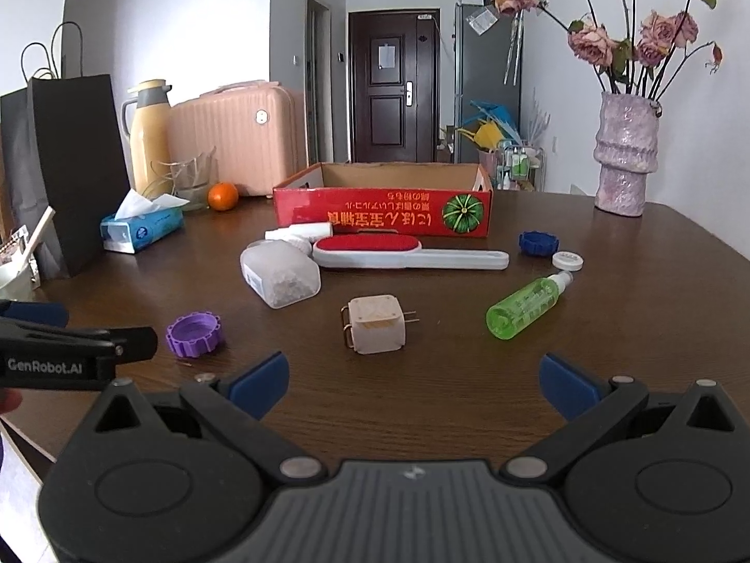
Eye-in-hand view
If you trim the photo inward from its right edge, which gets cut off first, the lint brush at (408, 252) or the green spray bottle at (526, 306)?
the green spray bottle
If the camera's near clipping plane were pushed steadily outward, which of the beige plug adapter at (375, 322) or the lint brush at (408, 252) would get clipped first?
the beige plug adapter
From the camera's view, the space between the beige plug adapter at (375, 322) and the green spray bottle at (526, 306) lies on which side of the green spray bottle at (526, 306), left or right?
left
